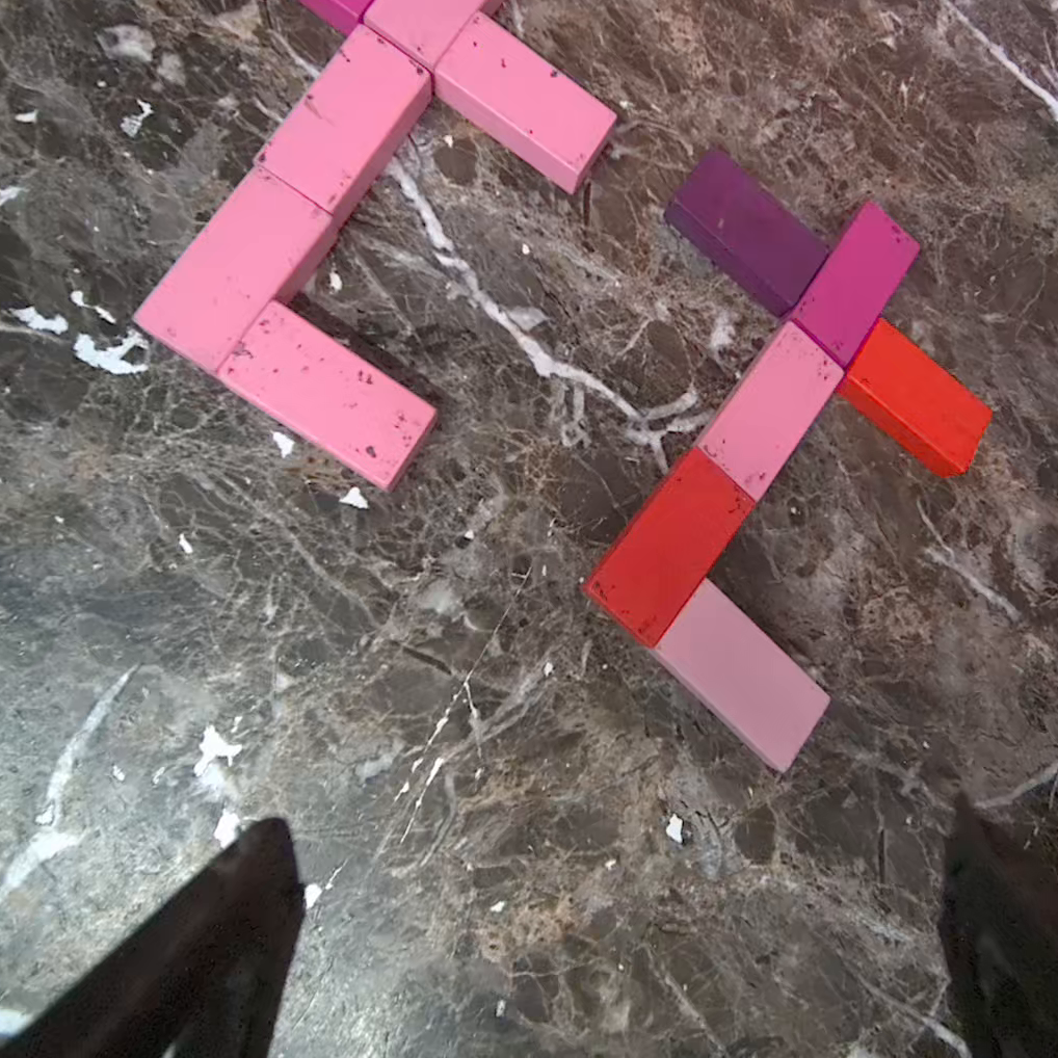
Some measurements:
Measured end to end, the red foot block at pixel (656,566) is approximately 60mm.
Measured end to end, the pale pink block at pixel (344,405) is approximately 62mm.
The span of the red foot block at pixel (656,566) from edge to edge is 31mm.
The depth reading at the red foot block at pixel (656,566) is 238mm.
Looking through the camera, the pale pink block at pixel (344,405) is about 222mm away.
